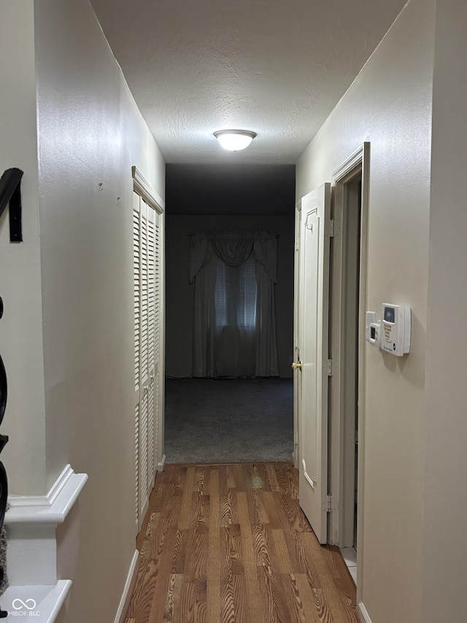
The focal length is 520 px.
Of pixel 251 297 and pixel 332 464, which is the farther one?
pixel 251 297

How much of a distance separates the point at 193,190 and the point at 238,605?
430 cm

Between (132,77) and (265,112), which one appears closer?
(132,77)

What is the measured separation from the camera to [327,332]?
119 inches

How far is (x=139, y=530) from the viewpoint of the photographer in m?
3.15

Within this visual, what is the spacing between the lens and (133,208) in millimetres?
2826

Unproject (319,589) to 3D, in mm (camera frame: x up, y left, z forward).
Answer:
(-1390, -432, 2588)

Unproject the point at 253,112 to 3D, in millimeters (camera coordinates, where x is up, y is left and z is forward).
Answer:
(1110, -112, 2895)

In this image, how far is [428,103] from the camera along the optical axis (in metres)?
1.59

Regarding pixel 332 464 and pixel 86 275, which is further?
pixel 332 464

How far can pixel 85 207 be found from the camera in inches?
65.4

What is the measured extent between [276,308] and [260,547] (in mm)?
5310

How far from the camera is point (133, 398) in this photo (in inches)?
106

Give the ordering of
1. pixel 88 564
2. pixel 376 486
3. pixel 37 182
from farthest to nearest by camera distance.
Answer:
pixel 376 486 > pixel 88 564 > pixel 37 182

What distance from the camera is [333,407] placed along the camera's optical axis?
3.05 m

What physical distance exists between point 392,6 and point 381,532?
1921 millimetres

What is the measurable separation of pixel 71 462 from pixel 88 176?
0.90 metres

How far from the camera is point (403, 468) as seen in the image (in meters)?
1.80

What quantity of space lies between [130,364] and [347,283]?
1.30 m

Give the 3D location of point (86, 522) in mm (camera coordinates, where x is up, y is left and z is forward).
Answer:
(-674, 470, 1653)

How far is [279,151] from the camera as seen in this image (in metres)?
3.85

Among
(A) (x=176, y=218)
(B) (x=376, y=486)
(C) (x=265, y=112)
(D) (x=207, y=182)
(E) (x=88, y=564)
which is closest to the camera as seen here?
(E) (x=88, y=564)

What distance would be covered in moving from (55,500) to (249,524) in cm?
228
